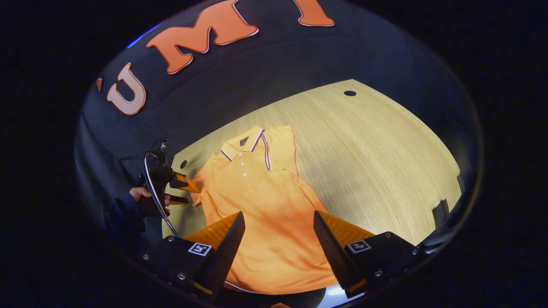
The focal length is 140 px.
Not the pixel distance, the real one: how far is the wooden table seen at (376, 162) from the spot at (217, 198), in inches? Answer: 17.6 inches
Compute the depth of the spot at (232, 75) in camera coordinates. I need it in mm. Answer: 417 millimetres
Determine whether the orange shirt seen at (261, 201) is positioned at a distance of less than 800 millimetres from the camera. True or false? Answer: true
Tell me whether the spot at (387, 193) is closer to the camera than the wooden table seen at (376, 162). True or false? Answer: true
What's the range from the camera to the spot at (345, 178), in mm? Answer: 283 millimetres
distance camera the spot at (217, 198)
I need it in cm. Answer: 36.5 centimetres
